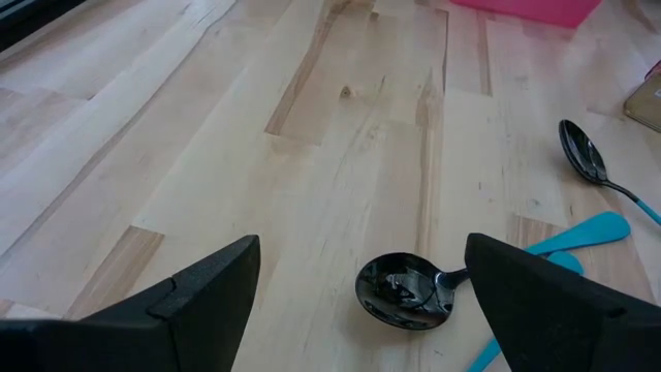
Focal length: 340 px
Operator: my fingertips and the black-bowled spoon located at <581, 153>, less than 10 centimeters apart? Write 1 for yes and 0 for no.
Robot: 0
